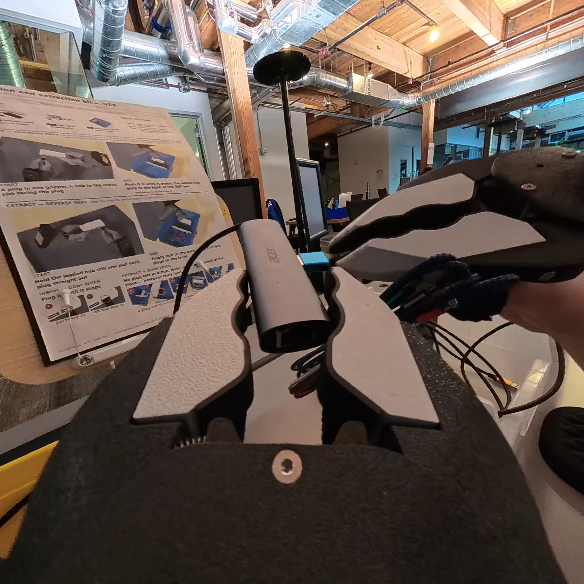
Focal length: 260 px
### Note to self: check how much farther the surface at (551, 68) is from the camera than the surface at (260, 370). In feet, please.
11.7 ft

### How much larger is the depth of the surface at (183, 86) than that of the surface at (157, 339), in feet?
10.7 ft

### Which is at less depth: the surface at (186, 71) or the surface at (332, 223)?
The surface at (332, 223)

